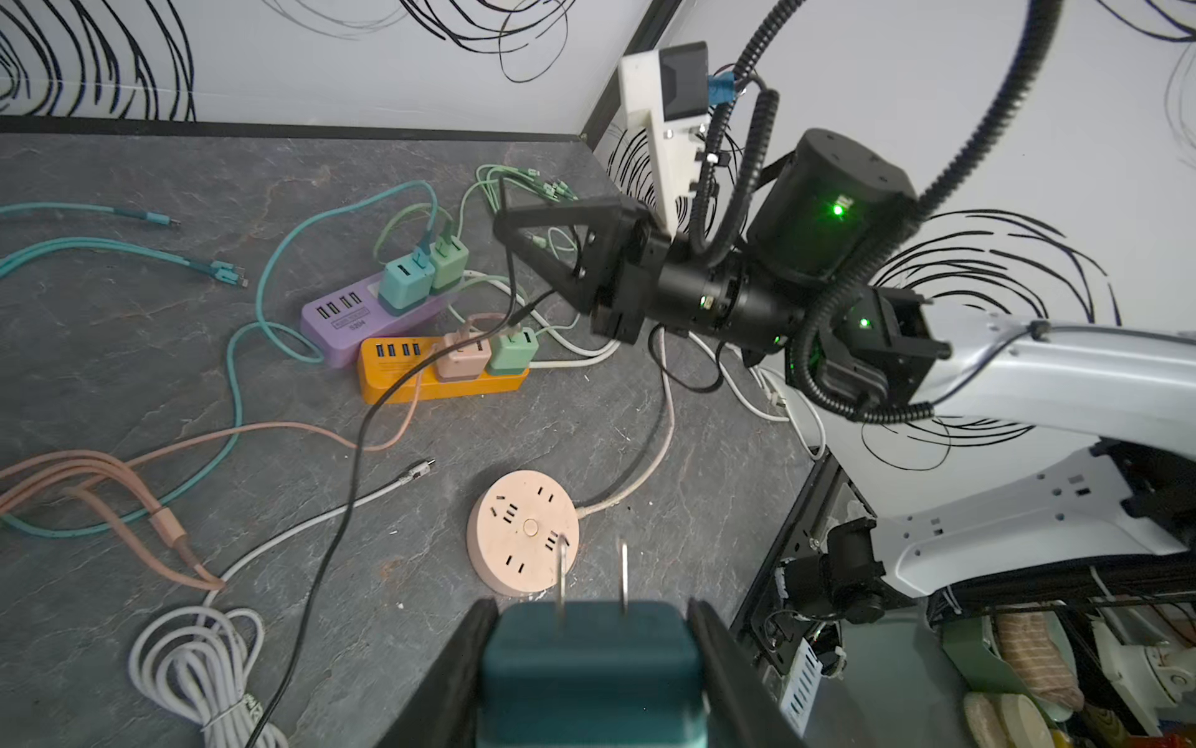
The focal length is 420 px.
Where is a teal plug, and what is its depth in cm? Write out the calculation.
Pixel: (408, 273)
Edge pixels: (379, 296), (432, 266)
Size in pixels = sqrt((432 - 379)^2 + (296 - 266)^2) = 61 px
Real size ≈ 5.4 cm
Depth = focal length * real size / size in pixels = 420 * 5.4 / 61 = 37.2 cm
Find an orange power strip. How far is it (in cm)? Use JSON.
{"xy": [388, 356], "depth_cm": 37.8}
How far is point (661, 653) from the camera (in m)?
0.074
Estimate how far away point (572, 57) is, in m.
0.681
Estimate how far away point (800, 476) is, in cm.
68.9
